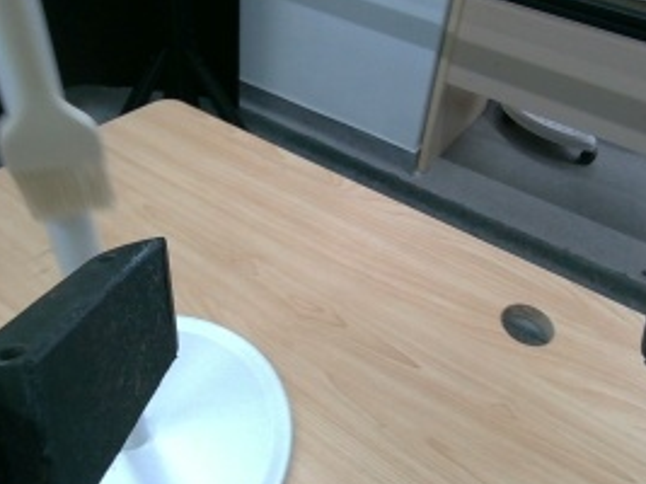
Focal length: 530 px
* **distant one of the spot at (581, 470), the spot at (548, 231):** spot at (548, 231)
* **the spot at (202, 407) distance from viewpoint (meters):** 0.384
* **the spot at (637, 148) distance from viewpoint (meters):** 1.301
* **measured distance the spot at (202, 407) to the spot at (349, 235) (meters):** 0.235
* **depth reading for the spot at (349, 235) (meters):** 0.548
* **distance the spot at (141, 385) to the spot at (637, 148) (meters):** 1.506
* **Distance (the spot at (581, 470), the spot at (13, 444)) (meters):** 0.408
* **the spot at (13, 444) camera distance (meters):** 0.064
